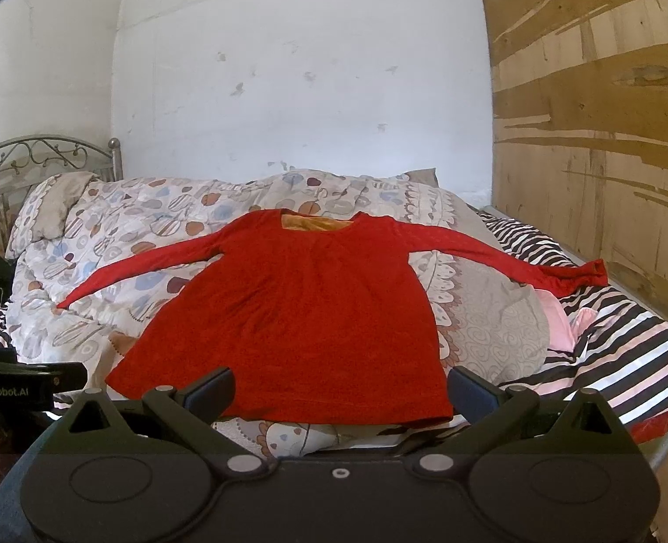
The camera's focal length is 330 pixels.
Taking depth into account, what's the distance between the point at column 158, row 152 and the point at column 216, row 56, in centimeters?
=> approx. 68.8 cm
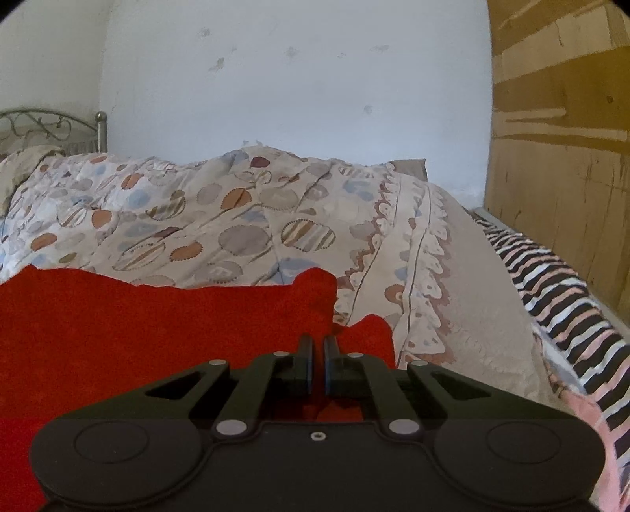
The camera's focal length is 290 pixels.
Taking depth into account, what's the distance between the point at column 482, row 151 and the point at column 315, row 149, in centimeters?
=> approx. 81.6 cm
